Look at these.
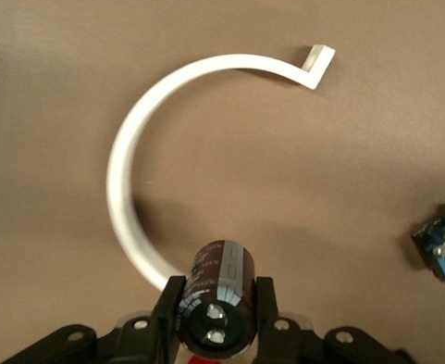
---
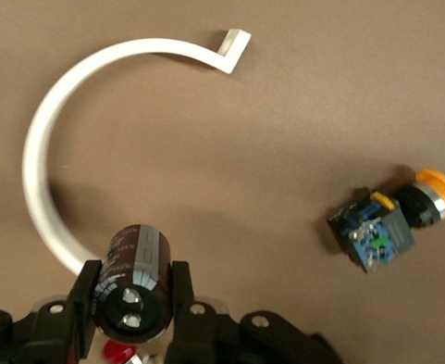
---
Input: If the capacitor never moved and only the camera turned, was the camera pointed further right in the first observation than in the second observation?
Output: no
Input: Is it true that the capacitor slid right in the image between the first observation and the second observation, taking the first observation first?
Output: no
